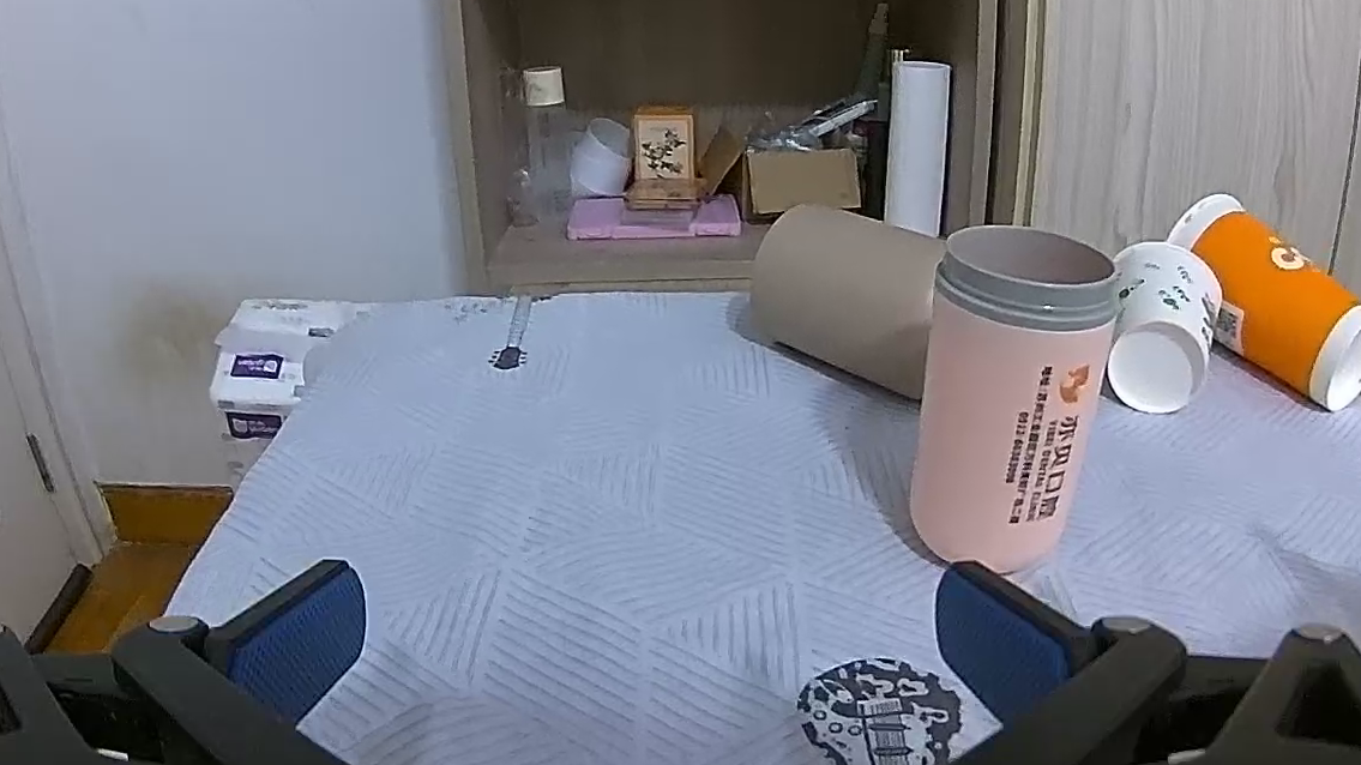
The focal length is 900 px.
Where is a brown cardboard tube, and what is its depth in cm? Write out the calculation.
Position in the image: (839, 288)
Endpoints: (826, 363), (871, 219)
Span in pixels = √((871 − 826)² + (363 − 219)²) = 151 px
Actual span ≈ 7.3 cm
Depth = focal length × actual span ÷ span in pixels = 900 × 7.3 ÷ 151 = 43.5 cm
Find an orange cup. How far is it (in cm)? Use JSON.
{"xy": [1292, 320], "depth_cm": 39.1}
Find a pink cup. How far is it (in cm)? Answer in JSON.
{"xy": [1025, 305], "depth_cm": 25.0}
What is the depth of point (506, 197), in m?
0.914
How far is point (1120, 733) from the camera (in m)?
0.071
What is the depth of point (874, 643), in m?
0.275
